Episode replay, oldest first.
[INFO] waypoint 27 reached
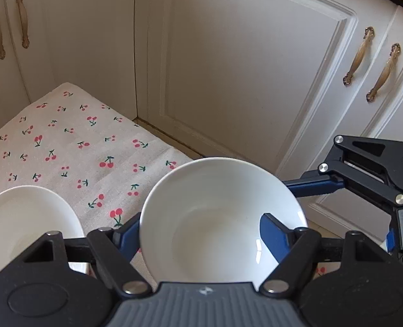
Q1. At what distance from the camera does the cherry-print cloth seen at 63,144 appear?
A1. Estimated at 24.1 cm.

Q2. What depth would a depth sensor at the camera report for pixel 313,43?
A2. Around 40.6 cm.

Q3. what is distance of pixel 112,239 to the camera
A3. It's 10.3 cm away.

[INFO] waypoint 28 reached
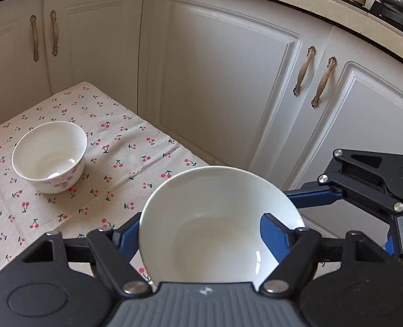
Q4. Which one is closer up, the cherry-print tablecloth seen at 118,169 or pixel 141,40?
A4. The cherry-print tablecloth seen at 118,169 is closest.

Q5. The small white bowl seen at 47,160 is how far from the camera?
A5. Maybe 30.5 cm.

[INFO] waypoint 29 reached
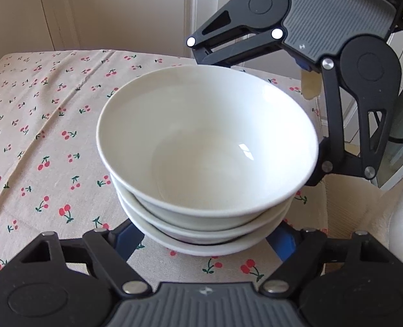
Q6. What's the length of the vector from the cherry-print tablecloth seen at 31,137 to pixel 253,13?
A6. approx 25.3 cm

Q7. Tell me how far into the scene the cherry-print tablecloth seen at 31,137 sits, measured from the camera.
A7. About 22.0 cm.

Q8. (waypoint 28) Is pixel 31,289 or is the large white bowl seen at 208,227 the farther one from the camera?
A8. The large white bowl seen at 208,227 is further.

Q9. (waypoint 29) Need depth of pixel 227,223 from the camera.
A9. I'd say 9.2 cm.

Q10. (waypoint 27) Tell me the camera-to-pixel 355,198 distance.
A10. Looks like 56.4 cm.

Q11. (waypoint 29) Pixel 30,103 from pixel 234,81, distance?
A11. About 26.8 cm, straight-line.

